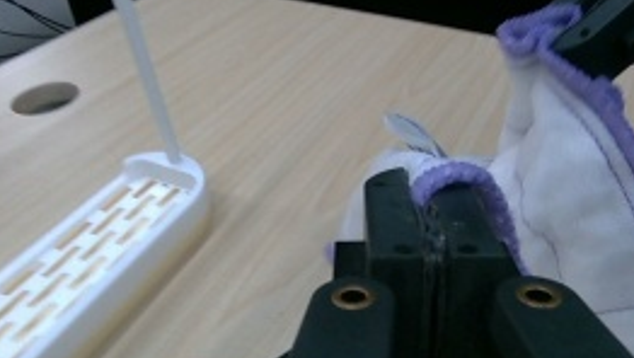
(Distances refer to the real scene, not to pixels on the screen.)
Judging from the image, how far is point x=615, y=124 from point x=85, y=337? A rough figure will do. Tell me briefly. -> Roughly 0.23 meters.
Kindly provide the distance between point x=606, y=276 and point x=78, y=90. A rough figure will do. Tell me briefly. -> My estimate is 0.43 meters.
Find the depth of point x=606, y=276. A rough figure will do. Tell me briefly. -> Estimated at 0.13 meters.
Guess how far point x=85, y=337 is from the lens. A rough figure will do. Tell me briefly. -> I'd say 0.25 meters.
